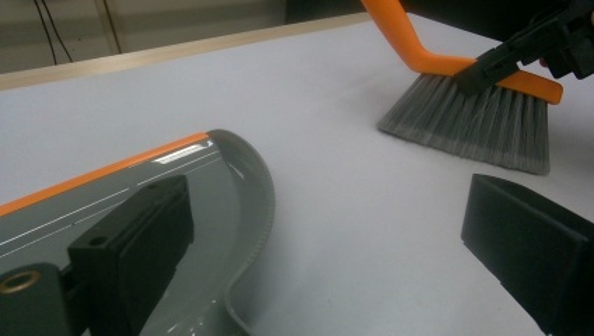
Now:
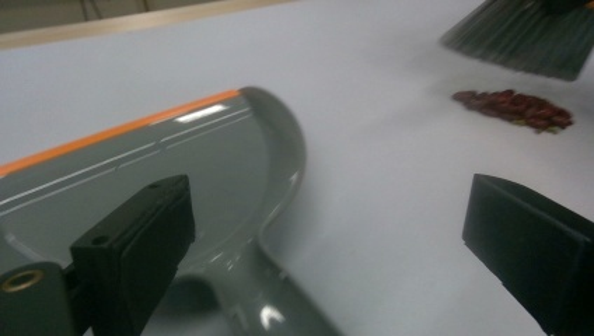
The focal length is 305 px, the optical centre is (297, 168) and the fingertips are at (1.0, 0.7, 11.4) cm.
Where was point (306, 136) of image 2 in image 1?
[273, 179]
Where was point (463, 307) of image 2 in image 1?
out of view
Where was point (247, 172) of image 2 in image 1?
[217, 219]
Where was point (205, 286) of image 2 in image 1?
out of view
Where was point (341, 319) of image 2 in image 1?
out of view
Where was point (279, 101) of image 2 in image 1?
[247, 144]
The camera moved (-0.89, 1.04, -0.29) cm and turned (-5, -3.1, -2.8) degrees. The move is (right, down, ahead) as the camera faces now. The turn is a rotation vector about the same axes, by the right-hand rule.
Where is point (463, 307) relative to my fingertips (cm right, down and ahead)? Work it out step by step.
In image 1: out of view, so can't triangulate
Depth ≈ 15.1 cm
Right of the camera = (x - centre x) * depth / focal length = (463 - 297) * 15.1 / 305 = 8.2 cm
Down from the camera = (y - centre y) * depth / focal length = (307 - 168) * 15.1 / 305 = 6.9 cm
Offset = (right, down, depth) - fingertips = (8.2, 6.9, 15.1) - (1.0, 0.7, 11.4) = (7.2, 6.2, 3.7) cm
Would closing now pinch that exact spot? no
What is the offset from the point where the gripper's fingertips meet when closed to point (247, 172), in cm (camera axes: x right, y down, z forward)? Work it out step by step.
In image 1: (217, 219)
Lens distortion: small
Corrected for the turn = (217, 219) rotated by (5, 3.1, 2.8) degrees = (233, 188)
Disparity in y = 188 - 172 = 16 px
Pixels from centre = 188 - 168 = 20 px
Depth = (focal length * move down - pixels from centre * move ahead) / disparity = (305 * 1.04 - 20 * (-0.29)) / 16 = (317.2 - (-5.8)) / 16 = 323 / 16 = 20.2 cm
Right of the camera = (x - centre x) * depth / focal length = (247 - 297) * 20.2 / 305 = -3.3 cm
Down from the camera = (y - centre y) * depth / focal length = (172 - 168) * 20.2 / 305 = 0.3 cm
Offset = (right, down, depth) - fingertips = (-3.3, 0.3, 20.2) - (1.0, 0.7, 11.4) = (-4.3, -0.4, 8.8) cm
Would closing now pinch that exact spot? no
